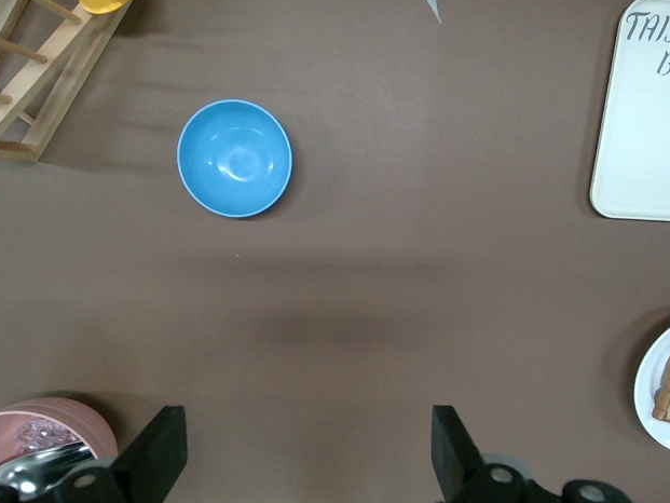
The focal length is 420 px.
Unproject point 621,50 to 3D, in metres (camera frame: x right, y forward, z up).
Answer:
(0.352, 0.510, 0.247)

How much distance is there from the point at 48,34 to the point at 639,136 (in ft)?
2.469

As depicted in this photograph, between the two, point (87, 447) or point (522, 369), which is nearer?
point (87, 447)

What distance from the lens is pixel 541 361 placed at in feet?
1.918

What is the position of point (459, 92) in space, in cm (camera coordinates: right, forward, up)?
(15.5, 52.2, 19.9)

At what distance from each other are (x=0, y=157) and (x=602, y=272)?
0.772 m

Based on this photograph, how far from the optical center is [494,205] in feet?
1.793

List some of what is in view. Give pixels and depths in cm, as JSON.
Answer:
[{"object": "pink bowl", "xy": [49, 431], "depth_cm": 58.3}, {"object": "blue bowl", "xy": [234, 158], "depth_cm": 52.9}]

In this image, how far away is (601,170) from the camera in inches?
21.09

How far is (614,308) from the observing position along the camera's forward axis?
22.46 inches

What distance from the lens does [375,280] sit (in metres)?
0.566

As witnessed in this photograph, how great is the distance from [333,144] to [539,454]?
541 mm

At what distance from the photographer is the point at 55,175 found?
0.545m

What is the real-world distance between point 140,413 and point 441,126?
58.0 cm

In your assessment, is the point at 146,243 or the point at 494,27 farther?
the point at 146,243

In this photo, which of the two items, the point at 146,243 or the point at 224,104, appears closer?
the point at 224,104

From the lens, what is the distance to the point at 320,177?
54.2cm

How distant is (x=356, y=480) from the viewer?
2.037 feet
